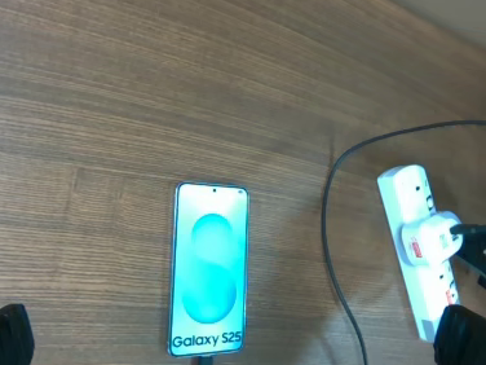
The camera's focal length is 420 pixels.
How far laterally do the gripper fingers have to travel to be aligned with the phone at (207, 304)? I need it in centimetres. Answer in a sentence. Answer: Centering the tool tip on the phone at (207, 304) calls for a sideways translation of 2.7 centimetres left.
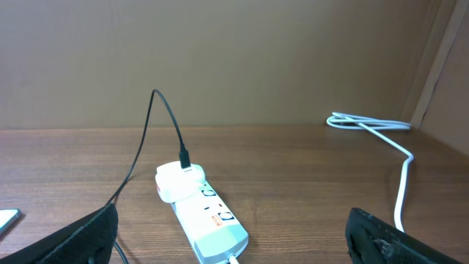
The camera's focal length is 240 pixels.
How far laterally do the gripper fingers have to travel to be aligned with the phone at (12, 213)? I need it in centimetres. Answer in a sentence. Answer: Centering the tool tip on the phone at (12, 213) calls for a sideways translation of 31.8 centimetres left.
